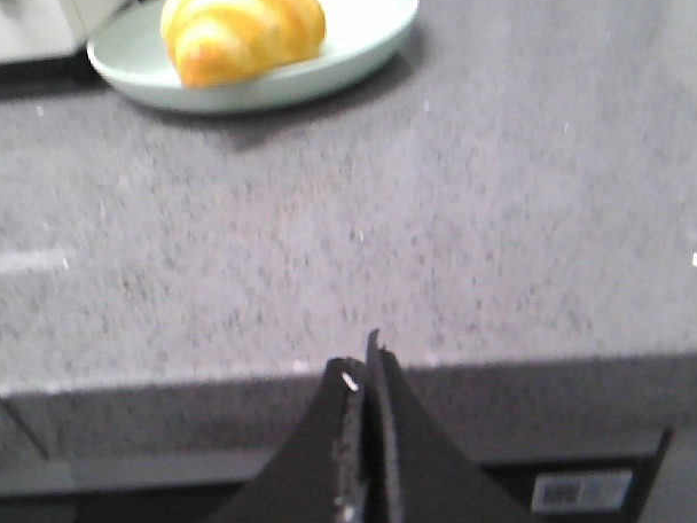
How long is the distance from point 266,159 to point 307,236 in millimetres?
65

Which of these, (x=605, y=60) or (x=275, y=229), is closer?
(x=275, y=229)

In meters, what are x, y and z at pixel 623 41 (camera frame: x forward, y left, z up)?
(0.323, -0.158, 0.126)

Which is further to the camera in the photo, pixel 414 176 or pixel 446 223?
pixel 414 176

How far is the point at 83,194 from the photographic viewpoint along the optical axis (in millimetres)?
260

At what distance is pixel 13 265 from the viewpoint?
0.733ft

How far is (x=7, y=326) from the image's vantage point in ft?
0.65

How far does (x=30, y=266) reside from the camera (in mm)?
222

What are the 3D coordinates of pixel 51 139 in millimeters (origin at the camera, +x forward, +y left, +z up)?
(307, 161, 66)

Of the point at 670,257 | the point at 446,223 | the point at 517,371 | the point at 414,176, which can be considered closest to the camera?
the point at 517,371

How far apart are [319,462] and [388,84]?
0.27 m

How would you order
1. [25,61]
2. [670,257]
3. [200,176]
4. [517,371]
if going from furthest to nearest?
[25,61]
[200,176]
[670,257]
[517,371]

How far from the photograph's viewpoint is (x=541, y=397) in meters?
0.17

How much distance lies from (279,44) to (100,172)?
10.5cm

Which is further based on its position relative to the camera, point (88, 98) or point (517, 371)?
point (88, 98)

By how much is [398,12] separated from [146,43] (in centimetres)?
16.3

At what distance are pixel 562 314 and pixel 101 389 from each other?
0.466 feet

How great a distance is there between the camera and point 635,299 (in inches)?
6.87

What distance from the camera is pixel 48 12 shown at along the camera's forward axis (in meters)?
0.31

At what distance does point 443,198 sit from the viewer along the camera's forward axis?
225mm

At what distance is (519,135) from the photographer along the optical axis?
25.5 centimetres

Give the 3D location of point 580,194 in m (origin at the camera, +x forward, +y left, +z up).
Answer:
(0.217, -0.089, 0.026)

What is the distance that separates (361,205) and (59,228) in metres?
0.13
